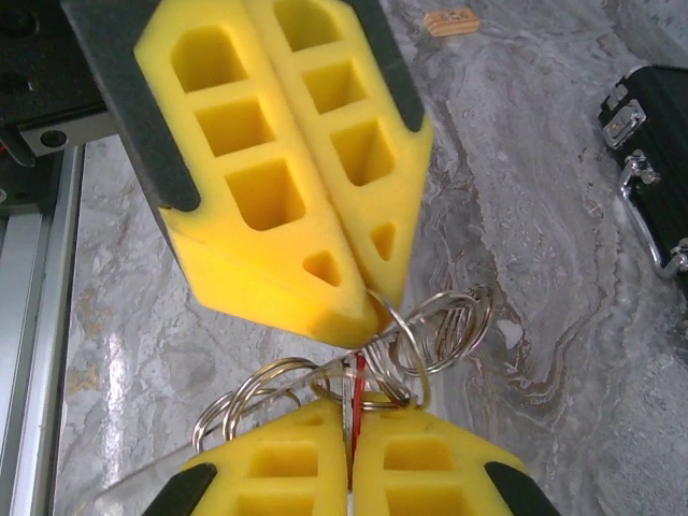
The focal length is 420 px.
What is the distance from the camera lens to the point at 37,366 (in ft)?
0.830

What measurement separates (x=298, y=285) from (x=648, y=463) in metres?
0.307

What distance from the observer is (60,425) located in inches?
9.37

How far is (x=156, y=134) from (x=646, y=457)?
33.2 cm

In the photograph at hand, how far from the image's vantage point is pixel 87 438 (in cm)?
23.5

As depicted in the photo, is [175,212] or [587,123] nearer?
[175,212]

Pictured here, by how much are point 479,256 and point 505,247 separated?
2.5cm

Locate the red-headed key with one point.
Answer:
(358, 378)

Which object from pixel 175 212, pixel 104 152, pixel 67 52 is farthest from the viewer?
pixel 104 152

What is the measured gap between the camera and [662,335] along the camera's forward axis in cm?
31.3

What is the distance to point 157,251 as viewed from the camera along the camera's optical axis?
0.301 meters

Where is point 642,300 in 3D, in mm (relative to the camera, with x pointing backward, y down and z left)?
(-327, 33, -233)

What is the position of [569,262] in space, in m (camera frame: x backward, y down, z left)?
(-0.338, 0.004, -0.181)

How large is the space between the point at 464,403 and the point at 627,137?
0.295m

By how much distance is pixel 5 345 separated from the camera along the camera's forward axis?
257 millimetres

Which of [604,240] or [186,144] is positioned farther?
[604,240]

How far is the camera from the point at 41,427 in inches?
9.29

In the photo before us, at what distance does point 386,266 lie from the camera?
72 mm
